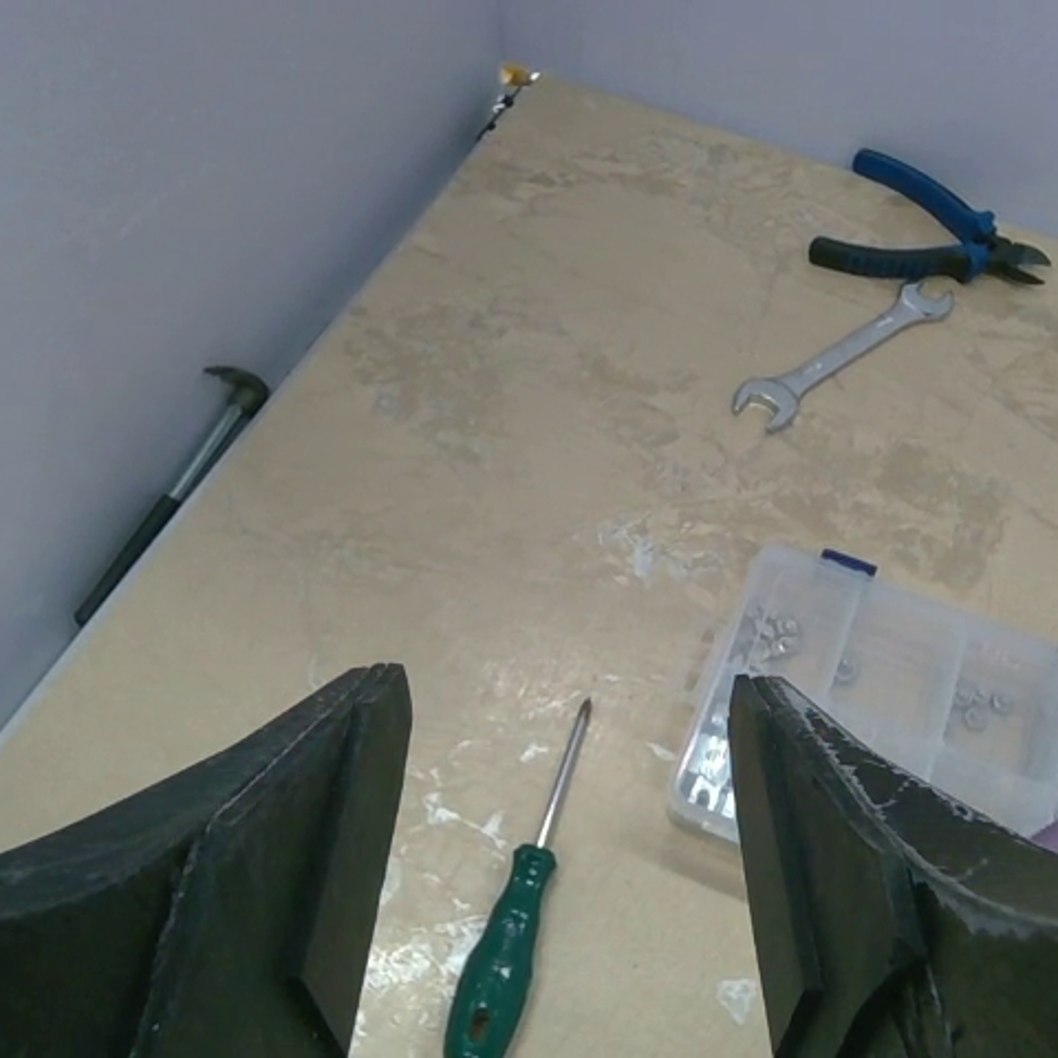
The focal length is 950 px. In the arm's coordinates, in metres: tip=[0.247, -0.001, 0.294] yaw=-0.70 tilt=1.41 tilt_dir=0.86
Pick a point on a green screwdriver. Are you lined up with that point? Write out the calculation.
Green screwdriver: at (497, 975)
Where the gripper would land if lowered vertically: (557, 970)
Gap right in the picture ≈ -0.023 m
Gap up in the picture ≈ -0.005 m
Picture right, in the arm's axes = (cos(yaw), sin(yaw)) = (cos(-0.70), sin(-0.70)) = (0.765, -0.644)
Picture up, in the arm's axes = (-sin(yaw), cos(yaw)) = (0.644, 0.765)
Move = gap right * picture right + gap up * picture up = -0.023 * (0.765, -0.644) + (-0.005) * (0.644, 0.765) = (-0.021, 0.011) m
New position = tip + move = (0.247, -0.001) + (-0.021, 0.011) = (0.226, 0.010) m
Length of the move = sqrt((-0.021)^2 + 0.011^2) = 0.024 m
Lined up (within 0.02 m)? 0.024 >= 0.02, so no
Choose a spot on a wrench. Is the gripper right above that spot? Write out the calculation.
Wrench: at (776, 391)
Where the gripper would land if lowered vertically: (557, 970)
Gap right in the picture ≈ 0.116 m
Gap up in the picture ≈ 0.304 m
Picture right, in the arm's axes = (cos(yaw), sin(yaw)) = (cos(-0.70), sin(-0.70)) = (0.765, -0.644)
Picture up, in the arm's axes = (-sin(yaw), cos(yaw)) = (0.644, 0.765)
Move = gap right * picture right + gap up * picture up = 0.116 * (0.765, -0.644) + 0.304 * (0.644, 0.765) = (0.285, 0.158) m
New position = tip + move = (0.247, -0.001) + (0.285, 0.158) = (0.532, 0.157) m
Length of the move = sqrt(0.285^2 + 0.158^2) = 0.326 m
Lined up (within 0.02 m)? 0.326 >= 0.02, so no
